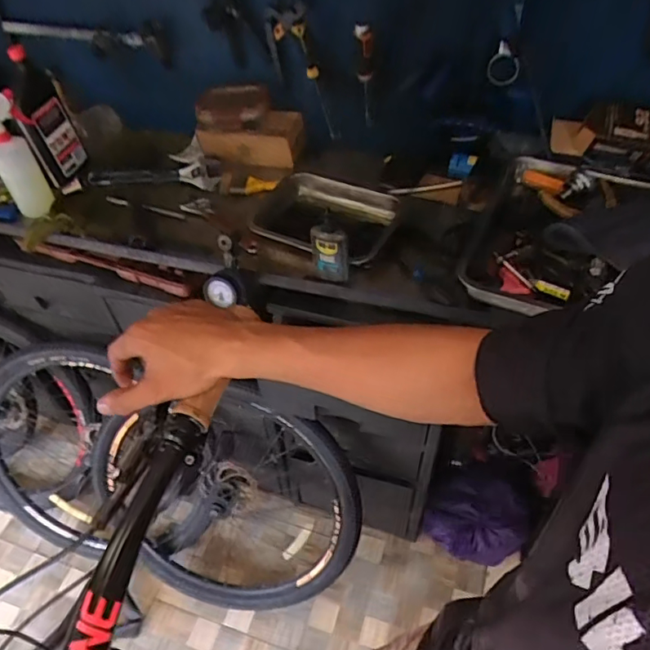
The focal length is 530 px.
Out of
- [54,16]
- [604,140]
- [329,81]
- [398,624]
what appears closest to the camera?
[604,140]

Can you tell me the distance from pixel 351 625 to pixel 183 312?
3.674 feet

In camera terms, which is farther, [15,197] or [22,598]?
[22,598]

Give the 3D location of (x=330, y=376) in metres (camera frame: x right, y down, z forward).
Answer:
(0.005, 0.044, 0.460)

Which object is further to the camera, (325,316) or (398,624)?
(398,624)

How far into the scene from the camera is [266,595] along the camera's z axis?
4.212 ft

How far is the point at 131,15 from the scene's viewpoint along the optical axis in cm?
111.8

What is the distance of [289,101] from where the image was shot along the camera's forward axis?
3.831 ft

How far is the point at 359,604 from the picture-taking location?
132.4 cm

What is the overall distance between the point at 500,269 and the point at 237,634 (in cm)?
110.6

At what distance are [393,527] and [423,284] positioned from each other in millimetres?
835

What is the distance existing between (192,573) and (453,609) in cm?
95.6

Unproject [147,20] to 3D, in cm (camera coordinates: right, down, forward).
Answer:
(-35.1, -60.0, 107.0)

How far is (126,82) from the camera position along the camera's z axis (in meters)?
1.166

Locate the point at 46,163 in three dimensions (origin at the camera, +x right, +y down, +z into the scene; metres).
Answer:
(-0.573, -0.331, 1.102)

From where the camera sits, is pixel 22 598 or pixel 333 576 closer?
pixel 333 576

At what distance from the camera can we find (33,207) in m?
1.093

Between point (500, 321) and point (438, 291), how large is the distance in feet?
0.366

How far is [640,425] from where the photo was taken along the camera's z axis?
23.3 cm

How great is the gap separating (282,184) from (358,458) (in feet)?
2.096

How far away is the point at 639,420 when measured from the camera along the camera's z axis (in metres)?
0.235

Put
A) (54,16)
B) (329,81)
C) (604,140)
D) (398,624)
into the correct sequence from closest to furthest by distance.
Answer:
1. (604,140)
2. (329,81)
3. (54,16)
4. (398,624)

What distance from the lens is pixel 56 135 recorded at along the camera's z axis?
1.131 meters
